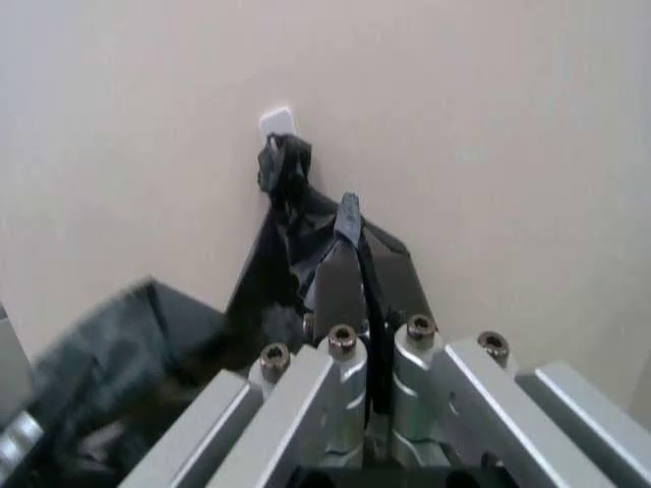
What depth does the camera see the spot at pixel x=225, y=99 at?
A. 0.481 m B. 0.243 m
A.
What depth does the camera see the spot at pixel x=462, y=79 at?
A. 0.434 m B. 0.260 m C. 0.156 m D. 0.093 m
A.
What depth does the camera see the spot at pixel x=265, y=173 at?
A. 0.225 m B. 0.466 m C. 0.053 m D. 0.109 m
B.
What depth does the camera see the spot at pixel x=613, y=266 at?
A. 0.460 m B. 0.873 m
A.
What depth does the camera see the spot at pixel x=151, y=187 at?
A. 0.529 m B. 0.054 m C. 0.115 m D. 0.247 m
A.
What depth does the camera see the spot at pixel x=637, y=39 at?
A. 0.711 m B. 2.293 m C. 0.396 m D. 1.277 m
C.
